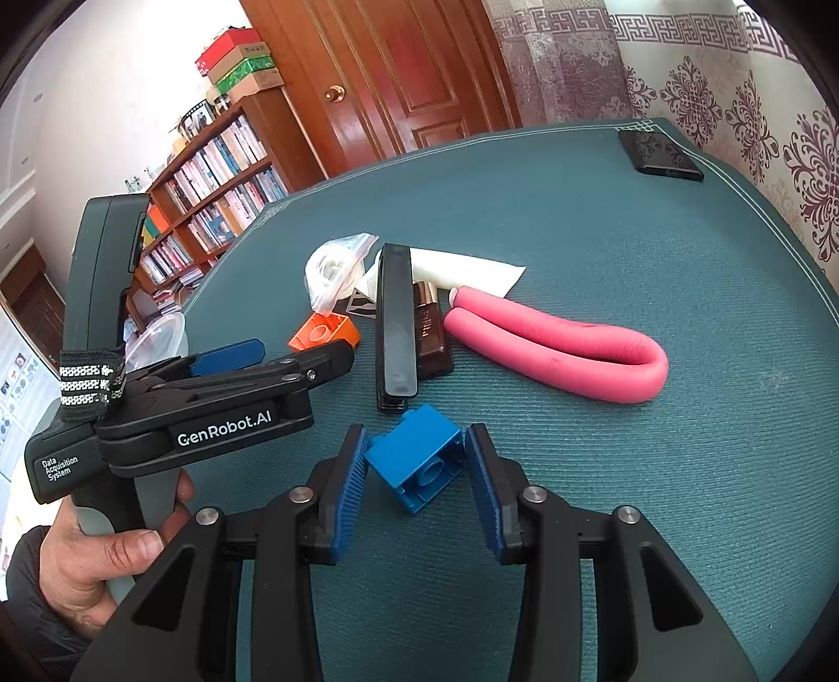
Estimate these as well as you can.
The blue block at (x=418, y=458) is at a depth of 4.0 inches.
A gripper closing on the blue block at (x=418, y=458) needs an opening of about 1.2 inches.
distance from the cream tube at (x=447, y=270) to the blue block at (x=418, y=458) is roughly 4.8 inches
